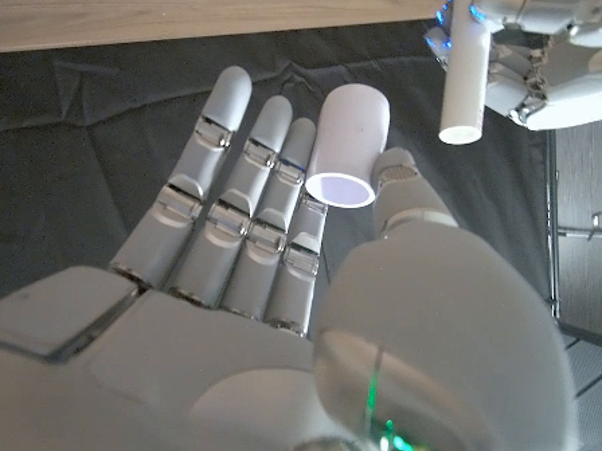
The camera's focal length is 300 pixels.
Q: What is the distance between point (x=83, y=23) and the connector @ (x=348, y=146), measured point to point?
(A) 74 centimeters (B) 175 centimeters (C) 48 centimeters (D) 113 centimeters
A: C
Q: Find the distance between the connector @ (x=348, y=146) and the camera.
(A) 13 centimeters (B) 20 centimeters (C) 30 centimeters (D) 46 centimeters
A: A
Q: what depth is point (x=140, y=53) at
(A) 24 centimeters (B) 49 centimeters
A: B
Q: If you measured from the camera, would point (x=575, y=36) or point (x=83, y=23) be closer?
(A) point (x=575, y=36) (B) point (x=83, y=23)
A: A
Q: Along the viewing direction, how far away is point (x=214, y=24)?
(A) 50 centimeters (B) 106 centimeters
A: A
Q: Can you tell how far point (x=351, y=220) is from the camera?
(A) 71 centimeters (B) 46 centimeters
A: A
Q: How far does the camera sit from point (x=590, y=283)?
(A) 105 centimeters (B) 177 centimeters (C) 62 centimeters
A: B
